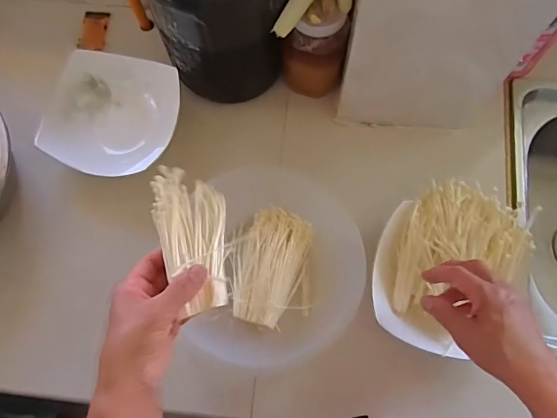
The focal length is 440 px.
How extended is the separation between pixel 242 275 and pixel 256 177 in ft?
0.474

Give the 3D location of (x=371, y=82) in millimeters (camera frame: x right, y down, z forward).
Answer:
(117, -159, 556)

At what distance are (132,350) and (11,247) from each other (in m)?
0.383

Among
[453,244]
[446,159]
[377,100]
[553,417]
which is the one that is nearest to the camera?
[553,417]

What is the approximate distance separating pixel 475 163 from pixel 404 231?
24.2cm

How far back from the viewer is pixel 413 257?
54.8cm

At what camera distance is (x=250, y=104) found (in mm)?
658

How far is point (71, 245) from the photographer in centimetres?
63.4

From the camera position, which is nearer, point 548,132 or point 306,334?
point 306,334

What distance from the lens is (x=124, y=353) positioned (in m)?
0.358

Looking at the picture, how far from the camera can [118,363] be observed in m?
0.357

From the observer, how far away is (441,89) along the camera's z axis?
555mm

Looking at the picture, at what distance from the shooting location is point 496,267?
53.6cm

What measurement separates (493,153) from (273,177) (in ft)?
1.166

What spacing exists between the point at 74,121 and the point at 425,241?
0.509m

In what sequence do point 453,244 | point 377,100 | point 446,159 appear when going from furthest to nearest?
1. point 446,159
2. point 377,100
3. point 453,244

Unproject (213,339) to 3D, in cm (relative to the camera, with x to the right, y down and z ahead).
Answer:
(-8.0, 16.1, 54.1)

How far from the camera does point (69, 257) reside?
632mm

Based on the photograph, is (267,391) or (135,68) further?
(135,68)

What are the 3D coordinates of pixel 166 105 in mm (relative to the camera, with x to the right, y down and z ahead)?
(-158, -146, 622)

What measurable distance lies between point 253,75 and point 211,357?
37.7 centimetres

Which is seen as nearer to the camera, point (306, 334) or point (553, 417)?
point (553, 417)

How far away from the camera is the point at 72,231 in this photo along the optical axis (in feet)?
2.081
